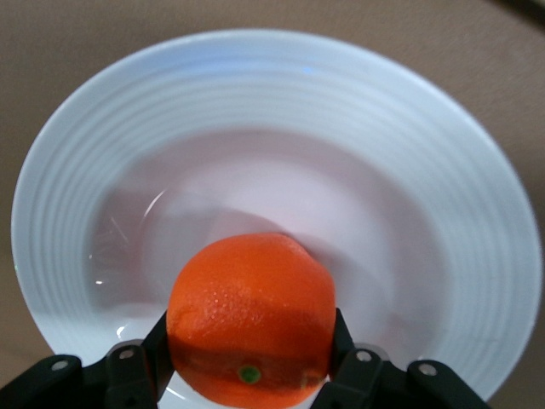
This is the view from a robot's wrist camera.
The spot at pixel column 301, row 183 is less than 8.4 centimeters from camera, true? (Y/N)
N
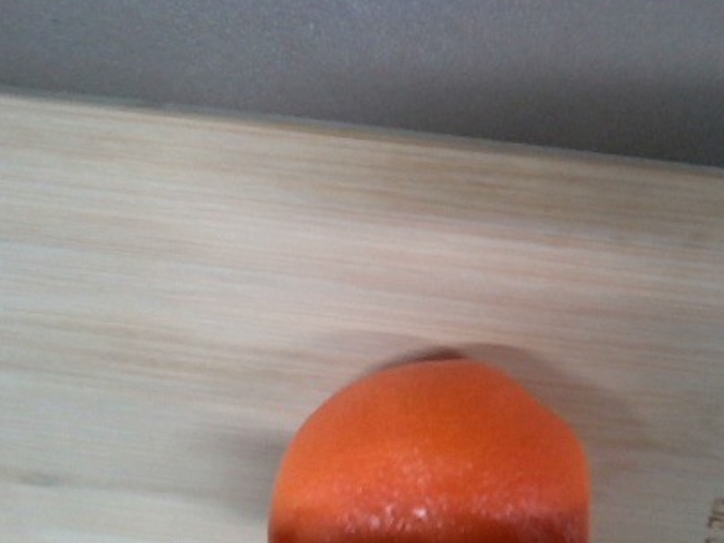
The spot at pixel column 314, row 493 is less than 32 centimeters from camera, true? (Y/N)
Y
